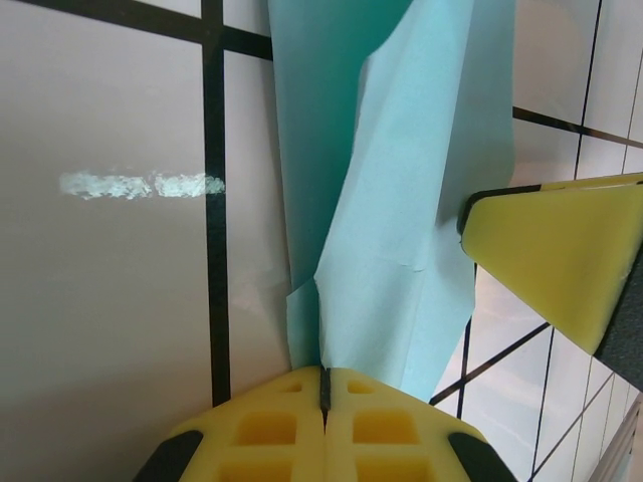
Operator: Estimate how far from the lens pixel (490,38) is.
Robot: about 12.4 cm
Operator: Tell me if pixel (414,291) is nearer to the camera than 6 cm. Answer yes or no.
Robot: no
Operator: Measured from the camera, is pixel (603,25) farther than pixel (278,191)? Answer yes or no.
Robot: yes
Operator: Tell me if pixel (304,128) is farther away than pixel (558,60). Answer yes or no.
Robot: no
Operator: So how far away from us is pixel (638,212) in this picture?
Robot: about 7.3 cm
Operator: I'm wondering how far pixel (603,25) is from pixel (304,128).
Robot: about 20.2 cm
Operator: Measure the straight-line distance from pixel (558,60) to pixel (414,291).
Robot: about 13.3 cm
